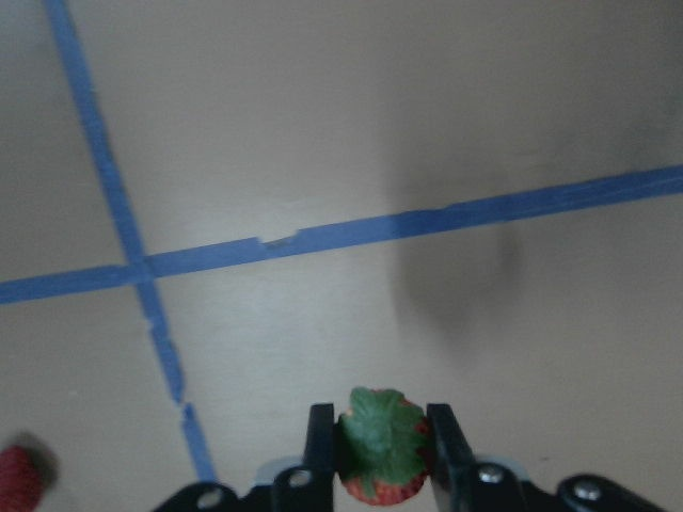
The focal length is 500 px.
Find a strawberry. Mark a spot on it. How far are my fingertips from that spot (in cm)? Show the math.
Where the fingertips would meet: at (380, 436), depth ≈ 16.0 cm
Strawberry: at (382, 427), depth ≈ 13.8 cm
Ahead = object depth - fingertip depth = 13.8 - 16.0 = -2.2 cm
Right of the fingertips ≈ -0.1 cm
Down from the fingertips ≈ -1.1 cm
Total distance = √(ahead² + right² + down²) = √((-2.2)² + (-0.1)² + (-1.1)²) = 2.5 cm
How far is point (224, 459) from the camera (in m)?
0.227
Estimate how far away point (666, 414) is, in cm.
19.6
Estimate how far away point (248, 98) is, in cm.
18.3
